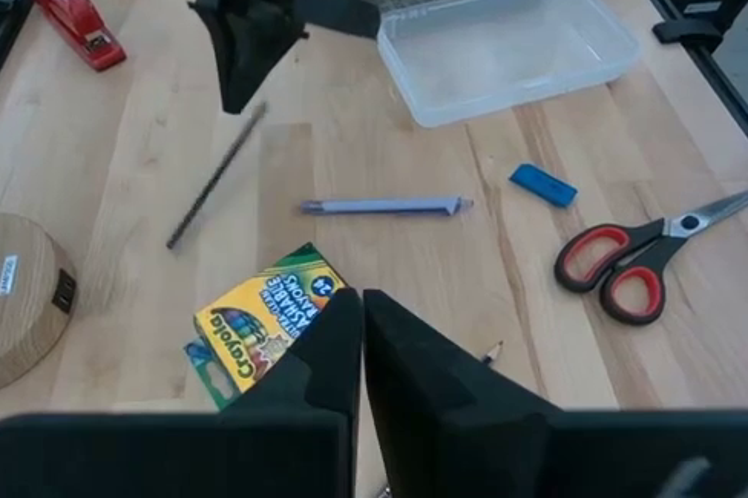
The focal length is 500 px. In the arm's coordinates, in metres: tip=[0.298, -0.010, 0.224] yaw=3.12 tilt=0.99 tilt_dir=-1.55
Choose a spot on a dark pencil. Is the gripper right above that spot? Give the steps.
Dark pencil: pixel (236, 146)
Spot straight below the gripper: (361, 488)
Offset right in the image ≈ -0.098 m
Offset up in the image ≈ 0.281 m
Image right, in the arm's axes = (cos(yaw), sin(yaw)) = (cos(3.12), sin(3.12)) = (-1.000, 0.022)
Image up, in the arm's axes = (-sin(yaw), cos(yaw)) = (-0.022, -1.000)
Move = offset right · image right + offset up · image up = -0.098 · (-1.000, 0.022) + 0.281 · (-0.022, -1.000) = (0.092, -0.283) m
Target = tip + move = (0.298, -0.010) + (0.092, -0.283) = (0.390, -0.293) m
Distance to move = √(0.092² + (-0.283)²) = 0.298 m
Lined up (within 0.02 m)? 0.298 ≥ 0.02, so no
